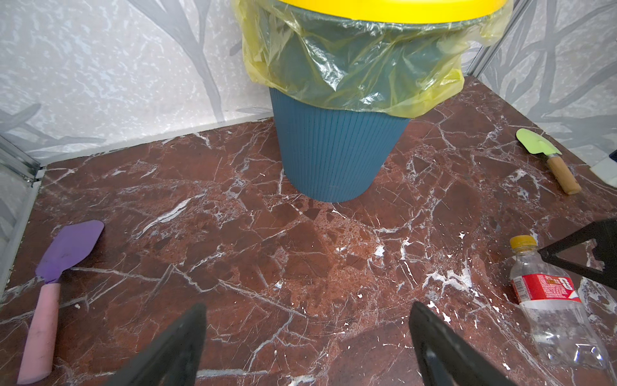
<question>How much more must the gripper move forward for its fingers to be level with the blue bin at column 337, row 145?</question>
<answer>The blue bin at column 337, row 145 is 21.2 cm ahead.</answer>
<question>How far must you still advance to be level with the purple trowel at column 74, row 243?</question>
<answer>I'd say 20.7 cm.</answer>
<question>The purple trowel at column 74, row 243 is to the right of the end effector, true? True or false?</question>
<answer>false</answer>
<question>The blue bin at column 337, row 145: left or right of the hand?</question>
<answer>Pretty sure it's right.</answer>
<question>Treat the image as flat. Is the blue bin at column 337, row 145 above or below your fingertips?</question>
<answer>In the image, the blue bin at column 337, row 145 is above the fingertips.</answer>
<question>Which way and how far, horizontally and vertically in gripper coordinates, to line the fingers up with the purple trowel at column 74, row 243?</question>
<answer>Shift 35.6 cm to the left and 12.7 cm down.</answer>
